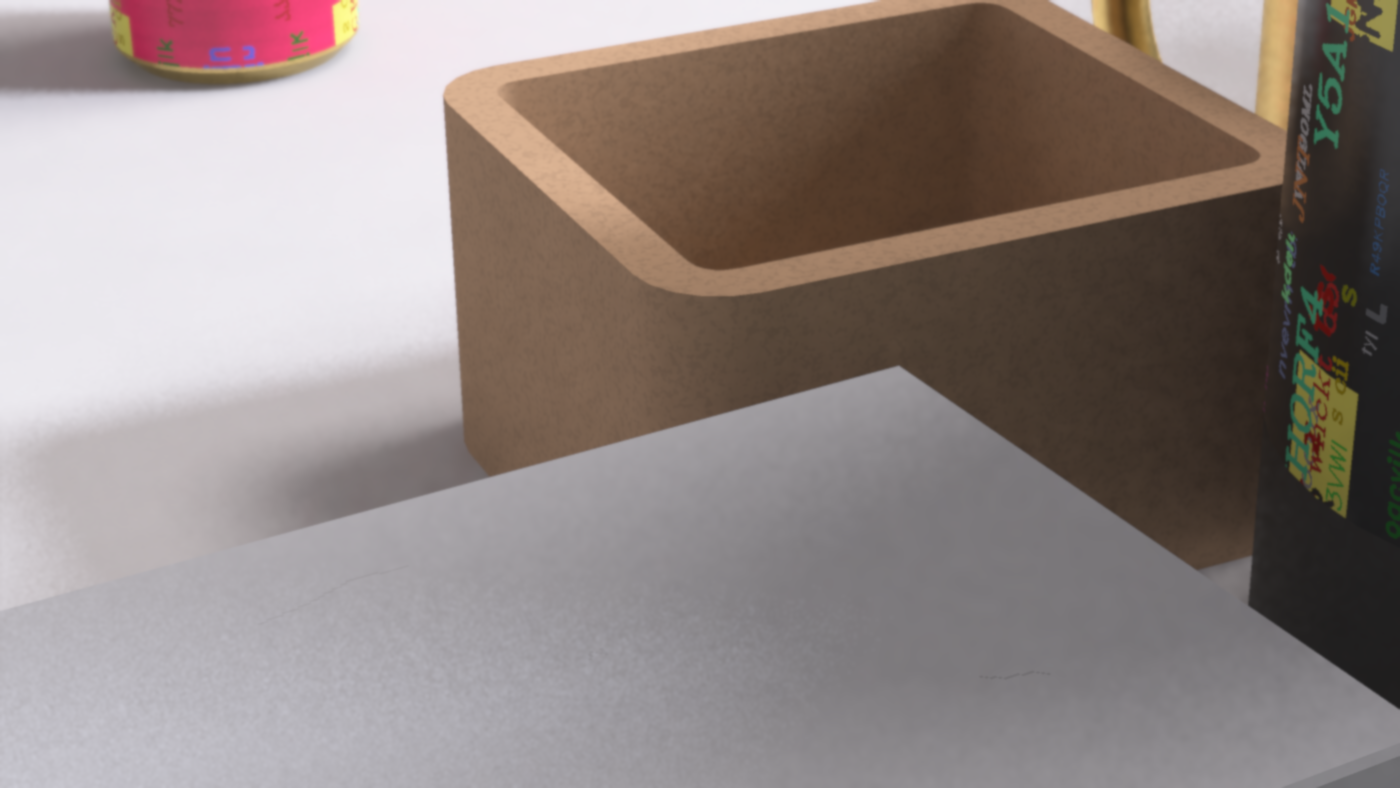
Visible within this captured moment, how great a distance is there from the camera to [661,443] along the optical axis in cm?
32.0

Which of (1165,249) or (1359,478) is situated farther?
(1165,249)

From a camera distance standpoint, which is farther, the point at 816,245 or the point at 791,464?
the point at 816,245

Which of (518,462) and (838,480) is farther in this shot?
(518,462)

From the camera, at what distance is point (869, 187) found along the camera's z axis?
44.9 centimetres

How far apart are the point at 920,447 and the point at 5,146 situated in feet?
0.96

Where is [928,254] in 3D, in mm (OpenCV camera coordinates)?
(29, -18, 354)

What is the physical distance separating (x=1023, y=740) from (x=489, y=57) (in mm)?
355

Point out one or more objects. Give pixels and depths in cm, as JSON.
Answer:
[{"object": "bin", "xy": [859, 153], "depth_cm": 44.6}]

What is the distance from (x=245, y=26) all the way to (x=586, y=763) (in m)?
0.34

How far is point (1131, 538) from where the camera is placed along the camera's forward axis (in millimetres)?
299

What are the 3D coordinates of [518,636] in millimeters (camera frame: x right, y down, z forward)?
(-19, 25, 283)

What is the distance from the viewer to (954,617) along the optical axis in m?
0.28

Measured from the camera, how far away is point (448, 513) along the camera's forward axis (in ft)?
1.00

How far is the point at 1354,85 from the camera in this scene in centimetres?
30.9

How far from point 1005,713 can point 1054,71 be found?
0.18 meters

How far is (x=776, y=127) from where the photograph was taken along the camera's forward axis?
0.44 metres

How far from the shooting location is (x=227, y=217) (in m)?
0.52
